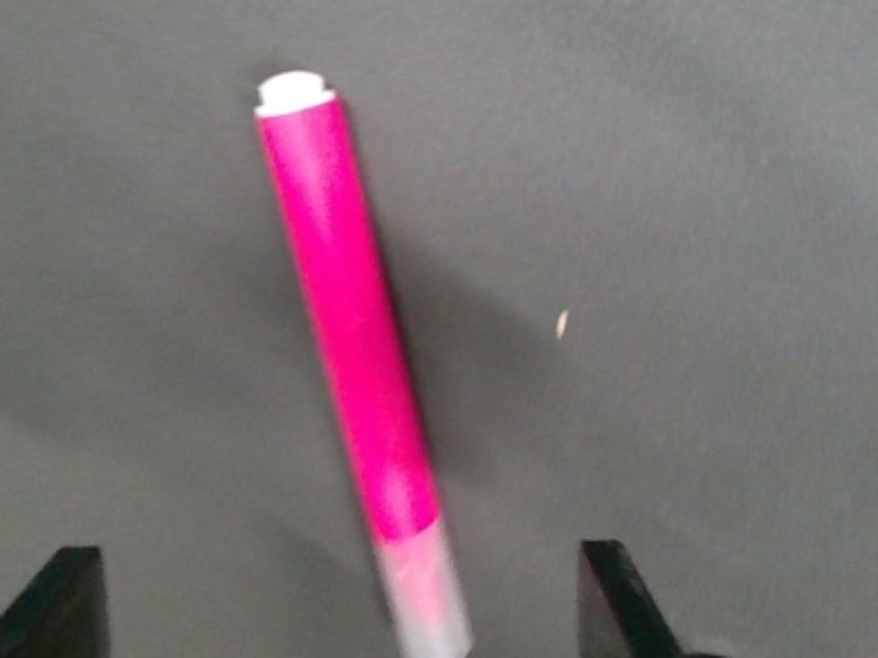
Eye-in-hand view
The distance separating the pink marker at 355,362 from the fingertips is 4.6 cm.
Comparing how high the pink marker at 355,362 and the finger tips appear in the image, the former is higher.
